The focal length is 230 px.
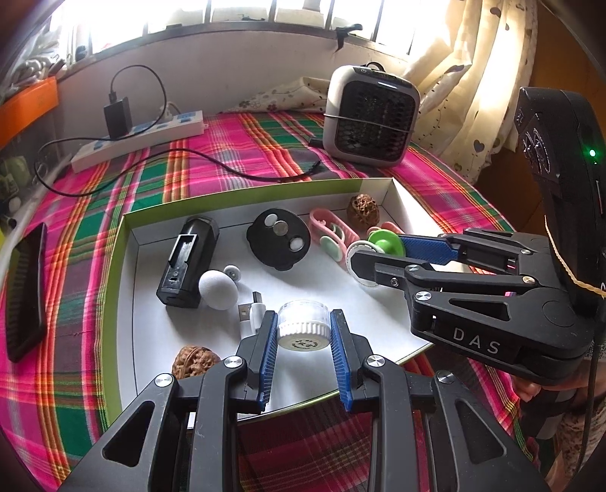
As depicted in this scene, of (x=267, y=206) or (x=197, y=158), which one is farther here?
(x=197, y=158)

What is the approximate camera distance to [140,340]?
0.11 metres

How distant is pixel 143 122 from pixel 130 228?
1.341 ft

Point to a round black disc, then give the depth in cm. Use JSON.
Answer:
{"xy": [278, 238], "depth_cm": 16.0}

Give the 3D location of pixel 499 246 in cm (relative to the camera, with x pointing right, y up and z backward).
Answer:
(12.4, 0.7, -10.8)

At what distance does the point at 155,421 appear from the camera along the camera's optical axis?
0.04 meters

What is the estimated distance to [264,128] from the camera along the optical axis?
0.35 meters

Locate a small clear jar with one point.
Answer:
(303,322)

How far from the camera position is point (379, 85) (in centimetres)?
20.7

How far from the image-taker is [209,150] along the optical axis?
0.28 metres

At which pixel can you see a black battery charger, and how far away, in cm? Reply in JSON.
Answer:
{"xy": [188, 265], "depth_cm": 13.2}

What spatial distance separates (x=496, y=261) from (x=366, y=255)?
0.09m

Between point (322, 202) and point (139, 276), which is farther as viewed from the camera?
point (322, 202)

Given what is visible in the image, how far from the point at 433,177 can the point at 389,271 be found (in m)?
0.29

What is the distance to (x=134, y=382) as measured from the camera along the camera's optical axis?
3.72 inches

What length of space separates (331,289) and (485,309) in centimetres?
10.5

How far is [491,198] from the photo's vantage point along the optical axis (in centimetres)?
73.7

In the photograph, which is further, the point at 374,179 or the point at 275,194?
the point at 374,179

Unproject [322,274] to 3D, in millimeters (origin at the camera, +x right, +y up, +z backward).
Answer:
(14, -12, -167)

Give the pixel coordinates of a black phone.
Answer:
(27, 291)

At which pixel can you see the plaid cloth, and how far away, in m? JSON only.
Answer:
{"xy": [227, 144], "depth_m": 0.290}

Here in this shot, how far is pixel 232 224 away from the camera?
17.9 cm

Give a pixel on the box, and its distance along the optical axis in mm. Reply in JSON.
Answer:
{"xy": [125, 242], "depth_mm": 133}
